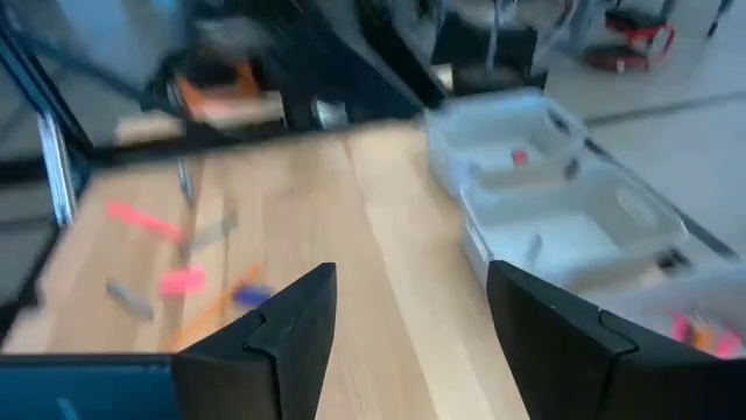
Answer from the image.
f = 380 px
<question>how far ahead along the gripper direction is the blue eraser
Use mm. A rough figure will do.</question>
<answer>273 mm</answer>
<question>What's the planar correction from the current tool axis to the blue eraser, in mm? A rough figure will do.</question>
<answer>Left: 151 mm and down: 185 mm</answer>
